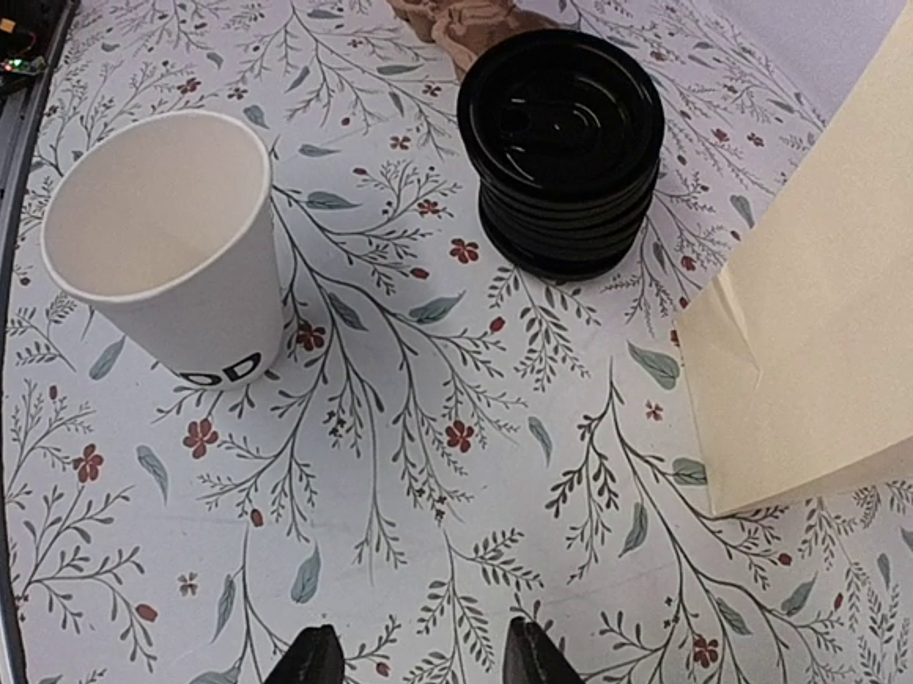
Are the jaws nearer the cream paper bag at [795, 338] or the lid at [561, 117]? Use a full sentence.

From the fingertips, the nearer of the cream paper bag at [795, 338] and the lid at [561, 117] is the cream paper bag.

